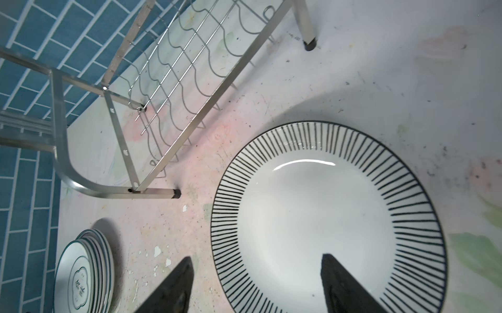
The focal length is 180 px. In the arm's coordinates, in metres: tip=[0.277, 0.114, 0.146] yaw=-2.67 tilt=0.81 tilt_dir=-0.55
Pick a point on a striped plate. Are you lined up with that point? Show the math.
Striped plate: at (325, 216)
Where the gripper would land if lowered straight down: (305, 230)
Offset right in the picture ≈ 0.022 m
Offset up in the picture ≈ 0.015 m
Picture right, in the arm's axes = (cos(yaw), sin(yaw)) = (cos(-2.67), sin(-2.67)) = (-0.891, -0.454)
Picture up, in the arm's axes = (-sin(yaw), cos(yaw)) = (0.454, -0.891)
Move = offset right × picture right + offset up × picture up = 0.022 × (-0.891, -0.454) + 0.015 × (0.454, -0.891) = (-0.013, -0.023) m
Target = tip + move = (0.277, 0.114) + (-0.013, -0.023) = (0.264, 0.091) m
Distance to move = √((-0.013)² + (-0.023)²) = 0.026 m
Lined up (within 0.02 m)? 0.026 ≥ 0.02, so no
